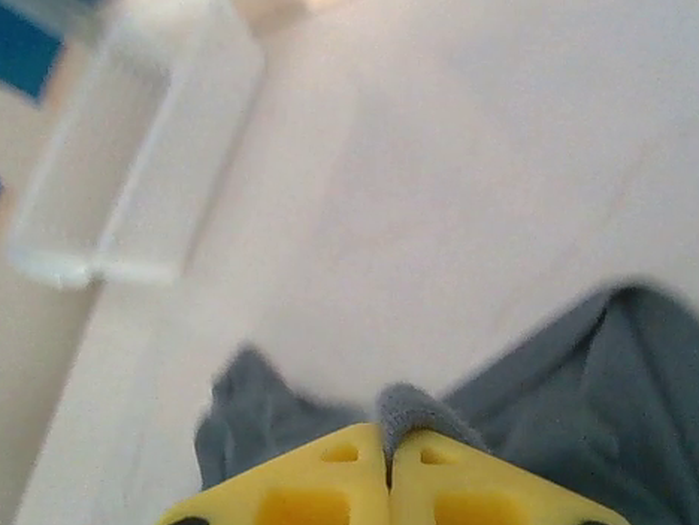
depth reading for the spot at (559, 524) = 2.5 inches
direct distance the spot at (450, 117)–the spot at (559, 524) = 16.4 inches
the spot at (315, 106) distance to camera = 22.7 inches
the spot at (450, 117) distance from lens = 17.7 inches
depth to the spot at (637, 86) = 13.9 inches
